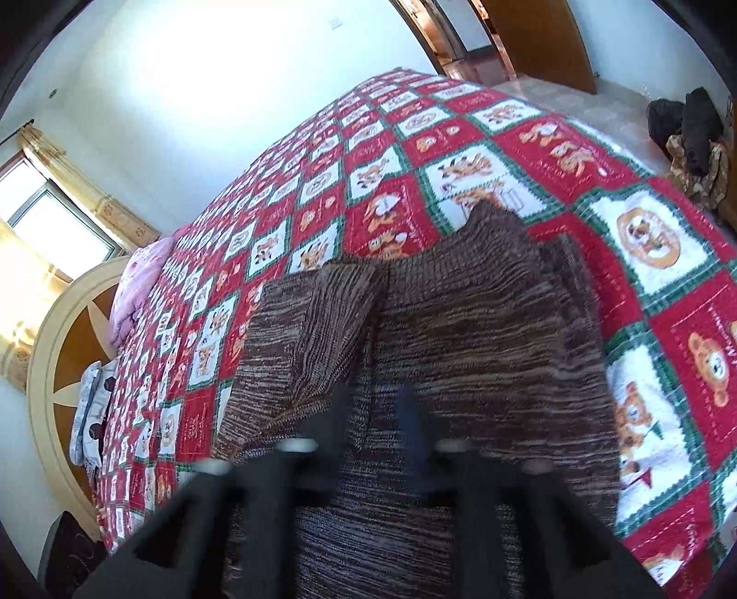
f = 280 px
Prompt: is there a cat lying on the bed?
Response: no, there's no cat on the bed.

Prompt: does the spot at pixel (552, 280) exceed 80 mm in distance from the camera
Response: Yes

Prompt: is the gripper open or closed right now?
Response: it's open, with a gap between the two fingers.

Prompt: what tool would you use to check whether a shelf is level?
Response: a spirit level

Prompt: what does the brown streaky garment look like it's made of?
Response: knitted yarn

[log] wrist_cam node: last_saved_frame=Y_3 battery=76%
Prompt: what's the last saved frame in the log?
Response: the last saved frame is Y_3.

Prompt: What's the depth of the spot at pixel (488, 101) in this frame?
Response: 292 mm

